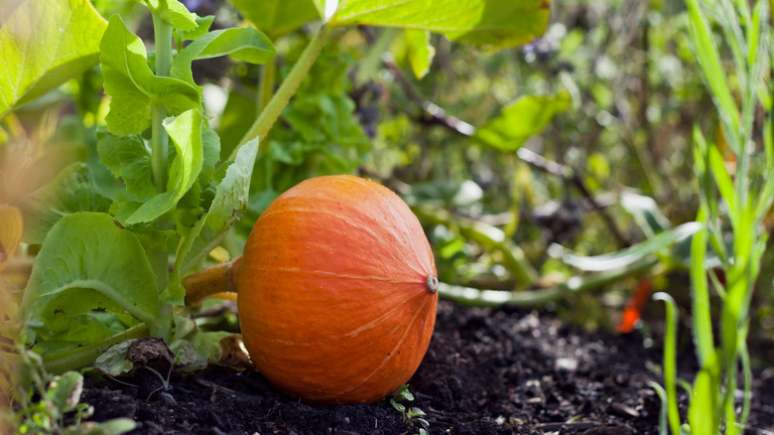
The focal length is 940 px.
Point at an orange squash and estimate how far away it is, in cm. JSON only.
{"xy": [337, 291], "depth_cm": 71.0}
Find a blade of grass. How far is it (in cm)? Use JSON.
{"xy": [702, 296], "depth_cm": 65.5}
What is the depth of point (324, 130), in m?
1.00
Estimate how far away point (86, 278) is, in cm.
70.7
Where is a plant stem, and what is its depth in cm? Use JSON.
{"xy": [161, 163], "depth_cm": 73.7}
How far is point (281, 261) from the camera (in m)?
0.72
